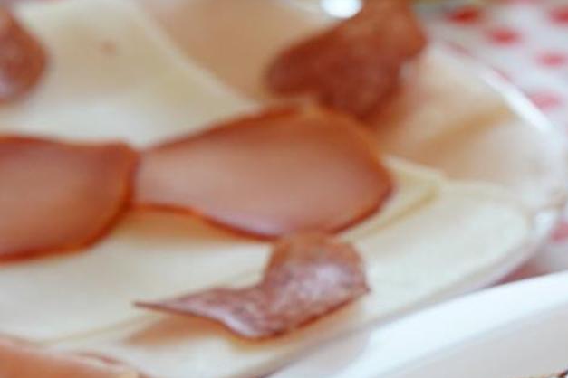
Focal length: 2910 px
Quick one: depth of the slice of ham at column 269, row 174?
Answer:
27.6 inches
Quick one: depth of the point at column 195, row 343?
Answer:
24.8 inches
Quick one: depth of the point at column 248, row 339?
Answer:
24.7 inches
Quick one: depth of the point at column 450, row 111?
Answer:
28.6 inches
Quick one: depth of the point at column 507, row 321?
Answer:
24.6 inches
